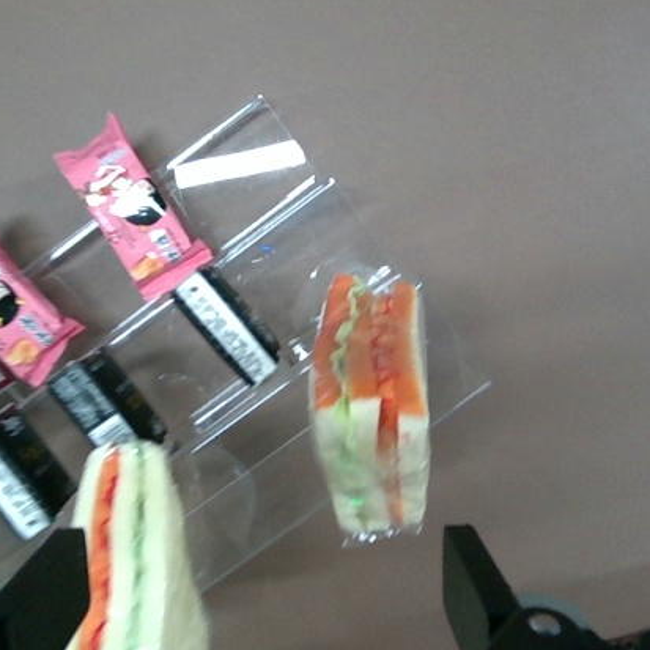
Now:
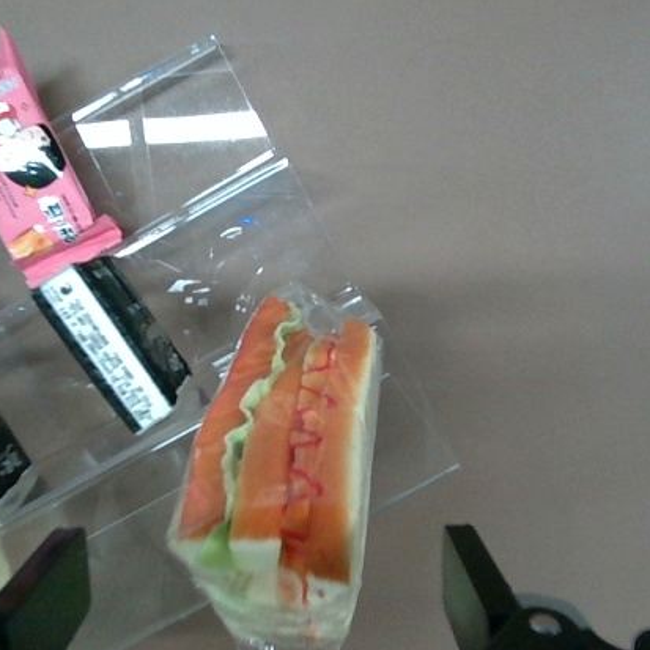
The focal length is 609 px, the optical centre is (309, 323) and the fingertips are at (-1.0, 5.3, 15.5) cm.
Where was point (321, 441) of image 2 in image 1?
[393, 350]
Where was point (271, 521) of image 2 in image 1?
[372, 390]
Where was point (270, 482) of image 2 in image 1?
[365, 374]
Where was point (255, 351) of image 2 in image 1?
[337, 309]
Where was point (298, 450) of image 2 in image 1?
[379, 358]
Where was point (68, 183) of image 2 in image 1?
[170, 219]
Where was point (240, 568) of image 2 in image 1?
[356, 421]
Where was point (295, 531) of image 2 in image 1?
[387, 397]
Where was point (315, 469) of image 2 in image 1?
[392, 365]
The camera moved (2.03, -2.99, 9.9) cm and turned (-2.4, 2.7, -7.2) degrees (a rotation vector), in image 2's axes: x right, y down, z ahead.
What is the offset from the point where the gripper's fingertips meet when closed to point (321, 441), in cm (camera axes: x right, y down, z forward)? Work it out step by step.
Same point in image 1: (393, 350)
Lens distortion: small
Corrected for the turn = (393, 350) rotated by (2.4, -2.7, 7.2) degrees = (361, 333)
Shift in y = 333 - 441 = -108 px
Pixels from centre = 333 - 323 = 10 px
Depth = (focal length × move down - pixels from centre × move ahead) / shift = (609 × (-2.99) - 10 × 9.9) / (-108) = (-1820.91 - 99) / (-108) = -1919.91 / (-108) = 17.8 cm
Right of the camera = (x - centre x) × depth / focal length = (321 - 309) × 17.8 / 609 = 0.4 cm
Down from the camera = (y - centre y) × depth / focal length = (441 - 323) × 17.8 / 609 = 3.4 cm
From the fingertips = (right, down, depth) - fingertips = (0.4, 3.4, 17.8) - (-1.0, 5.3, 15.5) = (1.4, -1.9, 2.3) cm
Is that point where the fingertips would close? no
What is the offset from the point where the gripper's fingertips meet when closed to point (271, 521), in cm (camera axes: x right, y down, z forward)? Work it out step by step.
Same point in image 1: (372, 390)
Lens distortion: small
Corrected for the turn = (372, 390) rotated by (2.4, -2.7, 7.2) degrees = (336, 370)
Shift in y = 370 - 521 = -151 px
Pixels from centre = 370 - 323 = 47 px
Depth = (focal length × move down - pixels from centre × move ahead) / shift = (609 × (-2.99) - 47 × 9.9) / (-151) = (-1820.91 - 465.3) / (-151) = -2286.21 / (-151) = 15.1 cm
Right of the camera = (x - centre x) × depth / focal length = (271 - 309) × 15.1 / 609 = -0.9 cm
Down from the camera = (y - centre y) × depth / focal length = (521 - 323) × 15.1 / 609 = 4.9 cm
From the fingertips = (right, down, depth) - fingertips = (-0.9, 4.9, 15.1) - (-1.0, 5.3, 15.5) = (0.1, -0.4, -0.4) cm
Is that point where the fingertips would close? yes
